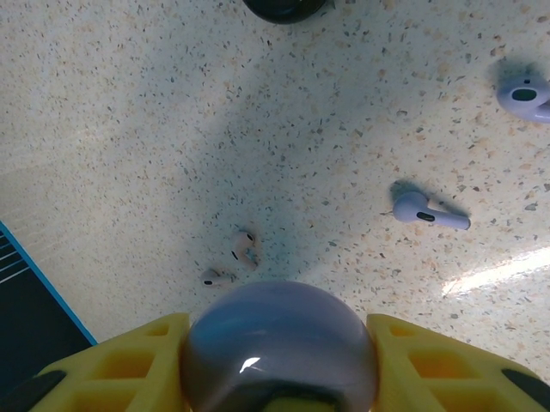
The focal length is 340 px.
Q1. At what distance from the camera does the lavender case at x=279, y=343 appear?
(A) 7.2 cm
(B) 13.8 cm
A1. A

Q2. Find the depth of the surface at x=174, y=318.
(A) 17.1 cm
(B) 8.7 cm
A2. B

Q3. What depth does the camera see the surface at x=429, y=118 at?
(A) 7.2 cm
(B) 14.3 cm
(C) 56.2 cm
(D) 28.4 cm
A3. B

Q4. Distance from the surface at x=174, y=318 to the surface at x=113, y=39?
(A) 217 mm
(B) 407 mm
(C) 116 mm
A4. A

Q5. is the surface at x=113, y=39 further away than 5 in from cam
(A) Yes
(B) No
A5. A

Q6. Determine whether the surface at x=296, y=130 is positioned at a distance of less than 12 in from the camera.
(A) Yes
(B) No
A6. A

